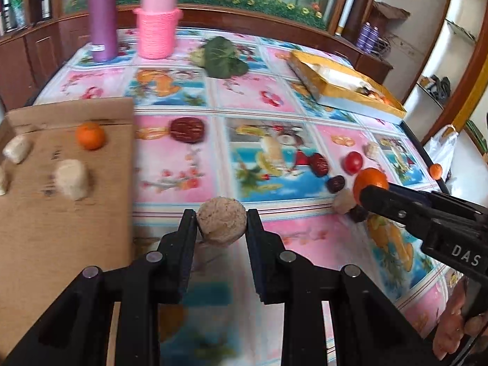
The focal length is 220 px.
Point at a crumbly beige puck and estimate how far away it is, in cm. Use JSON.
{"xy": [221, 219], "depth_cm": 10.9}
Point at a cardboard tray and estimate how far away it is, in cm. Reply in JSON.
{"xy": [47, 203], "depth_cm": 15.6}
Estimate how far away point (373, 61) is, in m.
1.162
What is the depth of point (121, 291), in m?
0.063
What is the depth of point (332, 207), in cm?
21.5
